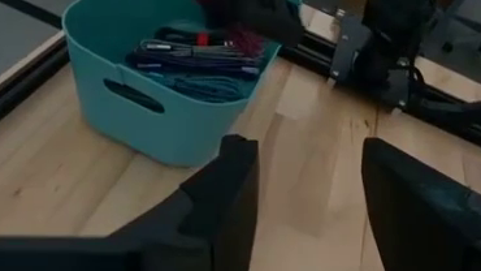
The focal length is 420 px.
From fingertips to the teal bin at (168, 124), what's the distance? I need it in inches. 11.7 inches.
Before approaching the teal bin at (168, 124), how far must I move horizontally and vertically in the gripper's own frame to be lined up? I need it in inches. Left 4.5 inches / down 4.2 inches.
